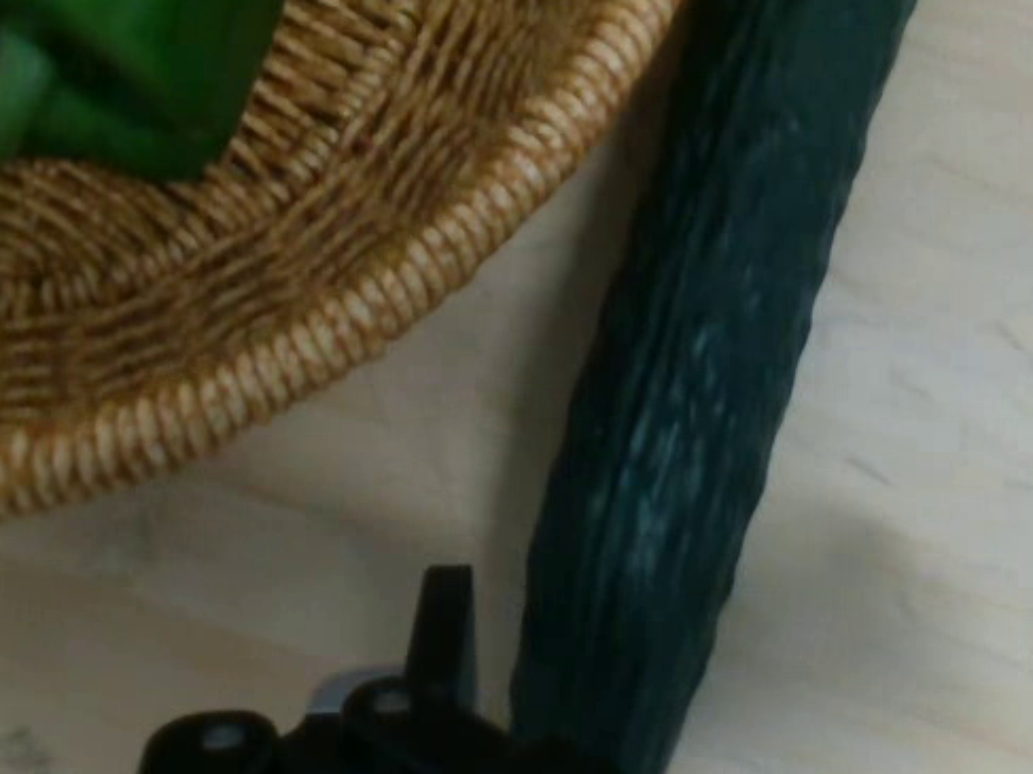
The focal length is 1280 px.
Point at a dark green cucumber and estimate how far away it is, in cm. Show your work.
Location: (800, 22)
Endpoints: (605, 305), (795, 365)
Apparent span = sqrt((795 - 605)^2 + (365 - 305)^2) = 199 px
Physical span: about 3.2 cm
Depth = focal length * physical span / apparent span = 1280 * 3.2 / 199 = 20.6 cm
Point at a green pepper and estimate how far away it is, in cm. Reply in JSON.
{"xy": [111, 54], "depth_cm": 18.5}
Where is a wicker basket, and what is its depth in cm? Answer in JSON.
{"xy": [98, 323], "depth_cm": 22.2}
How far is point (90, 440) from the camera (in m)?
0.158
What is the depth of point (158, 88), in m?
0.194
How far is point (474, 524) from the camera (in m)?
0.228
